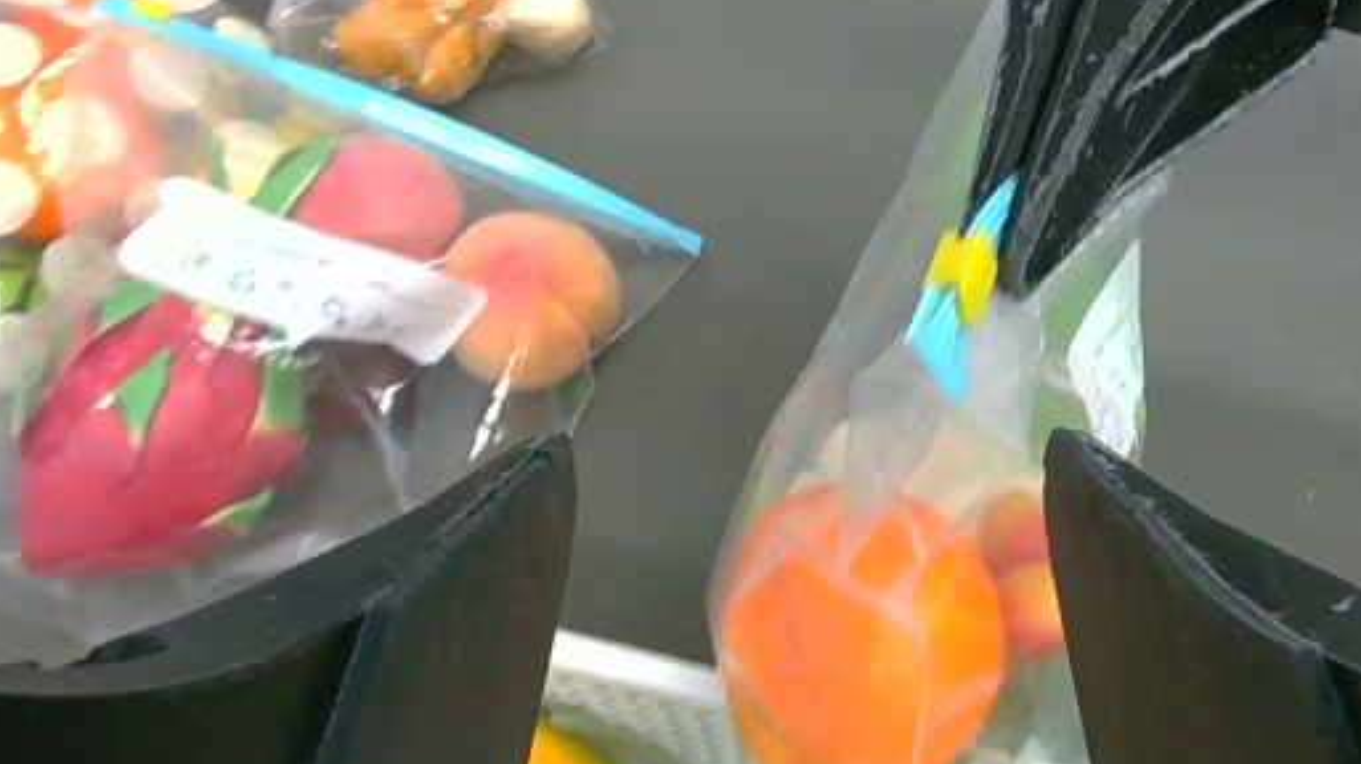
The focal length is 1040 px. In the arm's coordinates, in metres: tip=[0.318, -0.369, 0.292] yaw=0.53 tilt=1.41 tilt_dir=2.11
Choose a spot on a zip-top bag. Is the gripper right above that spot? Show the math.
Zip-top bag: at (932, 566)
Going straight down, the gripper lands at: (842, 643)
Gap right in the picture ≈ 0.021 m
Gap up in the picture ≈ 0.016 m
Picture right, in the arm's axes = (cos(yaw), sin(yaw)) = (cos(0.53), sin(0.53)) = (0.863, 0.506)
Picture up, in the arm's axes = (-sin(yaw), cos(yaw)) = (-0.506, 0.863)
Move = gap right · picture right + gap up · picture up = 0.021 · (0.863, 0.506) + 0.016 · (-0.506, 0.863) = (0.010, 0.024) m
Target = tip + move = (0.318, -0.369) + (0.010, 0.024) = (0.328, -0.345) m
Length of the move = √(0.010² + 0.024²) = 0.026 m
Lined up (within 0.02 m)? 0.026 ≥ 0.02, so no
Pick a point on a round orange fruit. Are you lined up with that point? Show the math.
Round orange fruit: at (866, 645)
Going straight down, the gripper lands at: (842, 643)
Gap right in the picture ≈ 0.006 m
Gap up in the picture ≈ 0.000 m
Picture right, in the arm's axes = (cos(yaw), sin(yaw)) = (cos(0.53), sin(0.53)) = (0.863, 0.506)
Picture up, in the arm's axes = (-sin(yaw), cos(yaw)) = (-0.506, 0.863)
Move = gap right · picture right + gap up · picture up = 0.006 · (0.863, 0.506) + 0.000 · (-0.506, 0.863) = (0.005, 0.003) m
Target = tip + move = (0.318, -0.369) + (0.005, 0.003) = (0.323, -0.366) m
Length of the move = √(0.005² + 0.003²) = 0.006 m
Lined up (within 0.02 m)? 0.006 < 0.02, so yes
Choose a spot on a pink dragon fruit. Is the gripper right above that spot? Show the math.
Pink dragon fruit: at (163, 417)
Going straight down, the gripper lands at: (842, 643)
Gap right in the picture ≈ -0.243 m
Gap up in the picture ≈ 0.100 m
Picture right, in the arm's axes = (cos(yaw), sin(yaw)) = (cos(0.53), sin(0.53)) = (0.863, 0.506)
Picture up, in the arm's axes = (-sin(yaw), cos(yaw)) = (-0.506, 0.863)
Move = gap right · picture right + gap up · picture up = -0.243 · (0.863, 0.506) + 0.100 · (-0.506, 0.863) = (-0.260, -0.037) m
Target = tip + move = (0.318, -0.369) + (-0.260, -0.037) = (0.058, -0.406) m
Length of the move = √((-0.260)² + (-0.037)²) = 0.263 m
Lined up (within 0.02 m)? 0.263 ≥ 0.02, so no
